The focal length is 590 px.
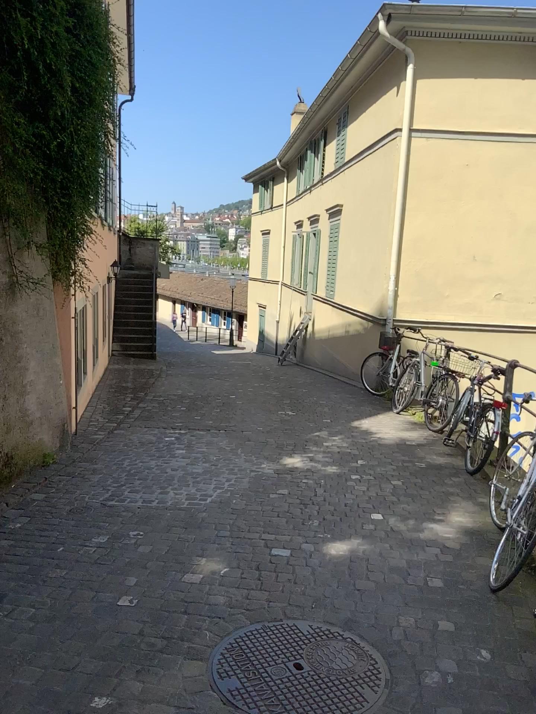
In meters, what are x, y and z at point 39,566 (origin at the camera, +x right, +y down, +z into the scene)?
(-1.22, 1.13, 3.16)

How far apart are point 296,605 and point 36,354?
315 cm

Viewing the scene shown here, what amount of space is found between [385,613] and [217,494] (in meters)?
1.90

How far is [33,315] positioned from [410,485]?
335 centimetres

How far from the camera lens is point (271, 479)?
15.8 feet

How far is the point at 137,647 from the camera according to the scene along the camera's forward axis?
2447 mm

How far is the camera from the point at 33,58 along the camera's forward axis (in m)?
4.34

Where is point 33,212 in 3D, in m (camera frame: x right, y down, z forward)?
(-1.79, -1.09, 4.52)

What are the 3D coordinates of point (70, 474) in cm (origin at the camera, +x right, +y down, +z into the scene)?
(-159, 95, 475)

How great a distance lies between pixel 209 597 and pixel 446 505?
211 centimetres

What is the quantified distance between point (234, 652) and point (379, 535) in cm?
151

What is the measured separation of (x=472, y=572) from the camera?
3.23 m

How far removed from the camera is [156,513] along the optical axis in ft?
13.1

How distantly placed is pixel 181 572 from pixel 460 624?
4.61ft

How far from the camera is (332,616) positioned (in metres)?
2.75

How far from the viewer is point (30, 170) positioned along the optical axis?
4.54m

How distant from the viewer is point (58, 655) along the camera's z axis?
7.78 ft

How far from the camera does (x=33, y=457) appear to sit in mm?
4762
